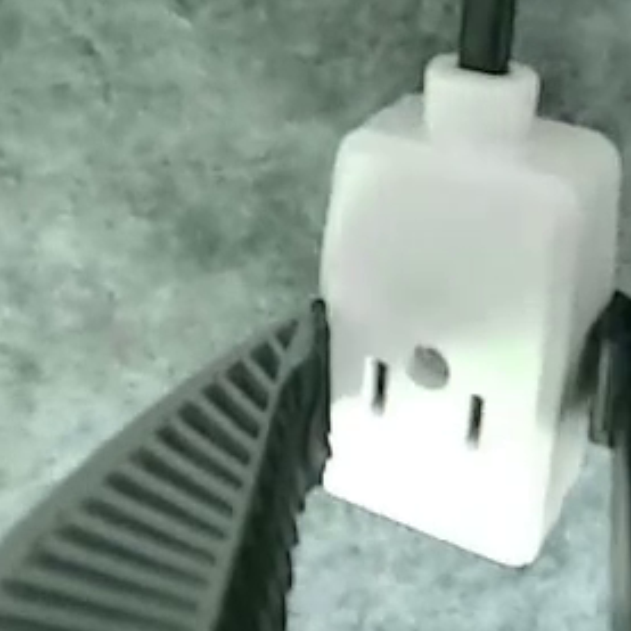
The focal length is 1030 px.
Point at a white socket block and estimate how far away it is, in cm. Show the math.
Pixel: (463, 315)
Endpoints: (320, 285), (588, 326)
Size in pixels = sqrt((588 - 320)**2 + (326 - 285)**2) = 271 px
Physical size ~ 3.0 cm
Depth = focal length * physical size / size in pixels = 1030 * 3.0 / 271 = 11.4 cm
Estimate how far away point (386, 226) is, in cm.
10.9
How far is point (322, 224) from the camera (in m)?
0.125
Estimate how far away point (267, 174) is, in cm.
12.1
